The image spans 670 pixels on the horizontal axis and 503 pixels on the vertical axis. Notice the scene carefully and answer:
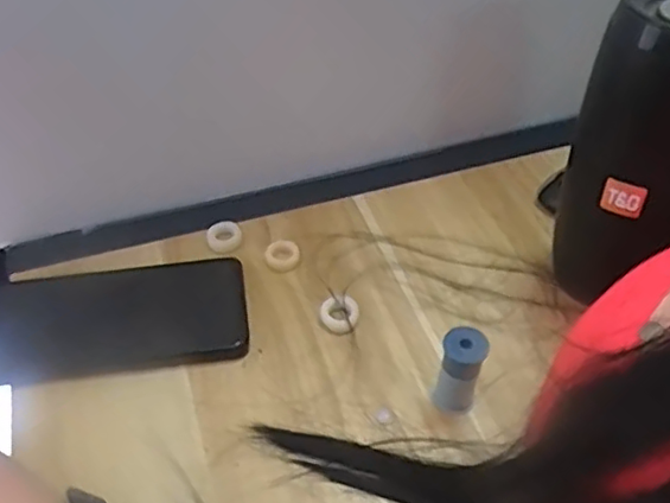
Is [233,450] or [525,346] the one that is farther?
[525,346]

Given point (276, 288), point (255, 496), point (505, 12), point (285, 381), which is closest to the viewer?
point (255, 496)

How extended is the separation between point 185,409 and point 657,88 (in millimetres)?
283

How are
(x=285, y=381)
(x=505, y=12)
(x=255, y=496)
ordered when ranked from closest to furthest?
(x=255, y=496) < (x=285, y=381) < (x=505, y=12)

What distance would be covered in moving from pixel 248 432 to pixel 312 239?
0.146 meters

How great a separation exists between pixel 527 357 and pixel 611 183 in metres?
0.107

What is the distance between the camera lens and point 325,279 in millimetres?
428

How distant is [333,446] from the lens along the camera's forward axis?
355 millimetres

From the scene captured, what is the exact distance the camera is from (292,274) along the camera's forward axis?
436 millimetres

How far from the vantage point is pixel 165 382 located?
383mm

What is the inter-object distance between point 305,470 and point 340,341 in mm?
81

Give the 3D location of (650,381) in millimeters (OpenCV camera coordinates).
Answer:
(121, 50, 273)

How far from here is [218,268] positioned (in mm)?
431

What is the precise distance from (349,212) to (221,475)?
0.674 ft

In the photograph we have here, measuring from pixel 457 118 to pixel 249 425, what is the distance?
28.2 cm

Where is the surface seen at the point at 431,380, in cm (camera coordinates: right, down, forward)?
(5.3, 7.2, 38.5)

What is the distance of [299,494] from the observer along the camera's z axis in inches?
13.35

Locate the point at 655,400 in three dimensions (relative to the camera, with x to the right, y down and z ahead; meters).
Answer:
(0.122, 0.057, 0.271)

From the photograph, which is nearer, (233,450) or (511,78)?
(233,450)

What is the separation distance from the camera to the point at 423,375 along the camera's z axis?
15.24 inches

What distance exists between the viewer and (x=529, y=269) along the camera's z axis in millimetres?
446

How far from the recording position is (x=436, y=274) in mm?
442

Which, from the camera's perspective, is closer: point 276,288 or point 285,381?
point 285,381
